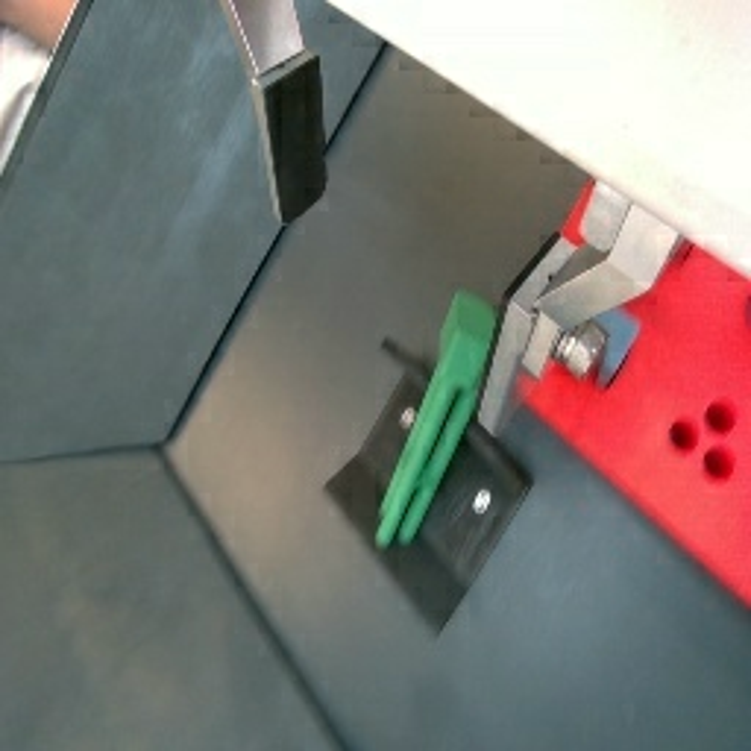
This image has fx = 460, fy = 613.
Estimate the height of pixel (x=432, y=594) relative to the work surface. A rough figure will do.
1 in.
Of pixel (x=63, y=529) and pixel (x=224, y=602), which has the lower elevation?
Pixel (x=224, y=602).
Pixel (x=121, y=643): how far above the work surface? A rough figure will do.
3 in.
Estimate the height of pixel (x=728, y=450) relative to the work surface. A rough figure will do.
2 in.
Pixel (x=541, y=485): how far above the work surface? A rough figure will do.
0 in.
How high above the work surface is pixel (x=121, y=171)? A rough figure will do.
4 in.
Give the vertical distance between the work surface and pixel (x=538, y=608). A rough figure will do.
0 in.
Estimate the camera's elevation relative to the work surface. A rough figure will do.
15 in.
